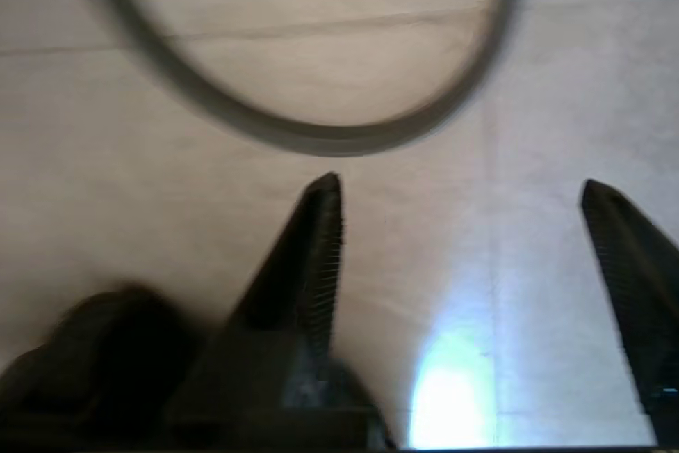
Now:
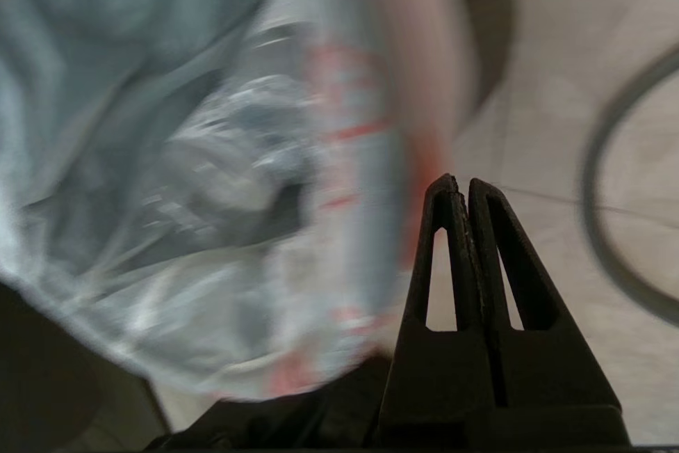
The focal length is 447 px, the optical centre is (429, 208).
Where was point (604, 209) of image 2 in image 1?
[176, 40]
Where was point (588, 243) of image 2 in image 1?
[197, 89]
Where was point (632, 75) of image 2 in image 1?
out of view
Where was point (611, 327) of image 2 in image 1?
[285, 177]
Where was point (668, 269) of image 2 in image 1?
[287, 92]
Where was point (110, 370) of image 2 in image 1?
out of view
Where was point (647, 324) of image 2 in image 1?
[312, 162]
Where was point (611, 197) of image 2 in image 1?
[173, 22]
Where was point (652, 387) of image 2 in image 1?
[361, 226]
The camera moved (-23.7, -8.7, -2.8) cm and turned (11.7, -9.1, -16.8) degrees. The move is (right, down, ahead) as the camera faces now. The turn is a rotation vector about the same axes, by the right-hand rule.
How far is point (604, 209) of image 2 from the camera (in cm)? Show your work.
Same point in image 1: (176, 40)
Lens distortion: small
Without the rotation = (176, 40) rotated by (-11.7, 9.1, 16.8) degrees = (313, 97)
Parallax in x = 313 − 604 = -291 px
Pixels from centre = 313 − 429 = -116 px
Depth = (focal length × move right − pixels from centre × move ahead) ÷ parallax = (447 × (-23.7) − (-116) × (-2.8)) ÷ (-291) = (-10593.9 − 324.8) ÷ (-291) = -10918.7 ÷ (-291) = 37.5 cm
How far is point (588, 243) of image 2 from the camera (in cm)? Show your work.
Same point in image 1: (197, 89)
Lens distortion: small
Without the rotation = (197, 89) rotated by (-11.7, 9.1, 16.8) degrees = (314, 141)
Parallax in x = 314 − 588 = -274 px
Pixels from centre = 314 − 429 = -115 px
Depth = (focal length × move right − pixels from centre × move ahead) ÷ parallax = (447 × (-23.7) − (-115) × (-2.8)) ÷ (-274) = (-10593.9 − 322) ÷ (-274) = -10915.9 ÷ (-274) = 39.8 cm
